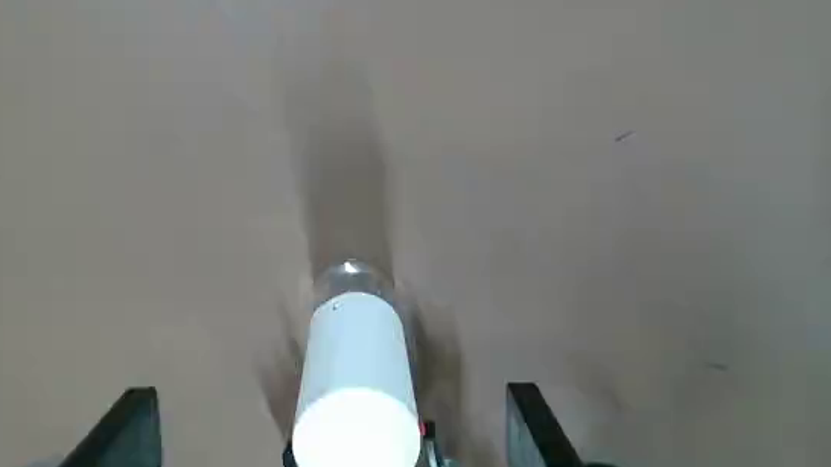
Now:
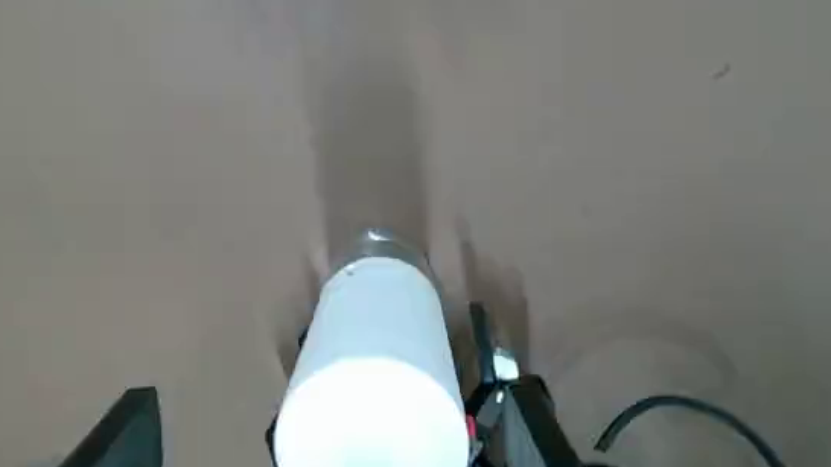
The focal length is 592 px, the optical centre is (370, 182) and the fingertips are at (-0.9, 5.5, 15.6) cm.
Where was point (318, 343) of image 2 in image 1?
[316, 371]
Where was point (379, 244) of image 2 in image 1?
[354, 274]
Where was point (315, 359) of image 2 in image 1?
[316, 387]
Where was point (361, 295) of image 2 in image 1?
[345, 332]
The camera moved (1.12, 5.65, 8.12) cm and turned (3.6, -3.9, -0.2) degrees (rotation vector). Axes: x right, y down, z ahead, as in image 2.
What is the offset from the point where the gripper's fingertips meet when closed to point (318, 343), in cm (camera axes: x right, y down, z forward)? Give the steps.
In image 1: (316, 371)
Lens distortion: small
Without the rotation = (316, 371) rotated by (-3.6, 3.9, 0.2) degrees = (355, 412)
Disparity in y = 412 - 343 = 69 px
Pixels from centre = 412 - 182 = 230 px
Depth = (focal length · move down - pixels from centre · move ahead) / disparity = (592 · 5.65 - 230 · 8.12) / 69 = (3344.8 - 1867.6) / 69 = 1477.2 / 69 = 21.4 cm
Right of the camera = (x - centre x) · depth / focal length = (318 - 370) · 21.4 / 592 = -1.9 cm
Down from the camera = (y - centre y) · depth / focal length = (343 - 182) · 21.4 / 592 = 5.8 cm
From the fingertips = (right, down, depth) - fingertips = (-1.9, 5.8, 21.4) - (-0.9, 5.5, 15.6) = (-1.0, 0.3, 5.8) cm
Between the fingers? no
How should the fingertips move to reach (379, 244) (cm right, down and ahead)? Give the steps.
In image 1: (354, 274)
Lens distortion: small
Without the rotation = (354, 274) rotated by (-3.6, 3.9, 0.2) degrees = (394, 313)
Disparity in y = 313 - 244 = 69 px
Pixels from centre = 313 - 182 = 131 px
Depth = (focal length · move down - pixels from centre · move ahead) / disparity = (592 · 5.65 - 131 · 8.12) / 69 = (3344.8 - 1063.72) / 69 = 2281.08 / 69 = 33.1 cm
Right of the camera = (x - centre x) · depth / focal length = (379 - 370) · 33.1 / 592 = 0.5 cm
Down from the camera = (y - centre y) · depth / focal length = (244 - 182) · 33.1 / 592 = 3.5 cm
From the fingertips = (right, down, depth) - fingertips = (0.5, 3.5, 33.1) - (-0.9, 5.5, 15.6) = (1.4, -2.0, 17.5) cm
Between the fingers? no
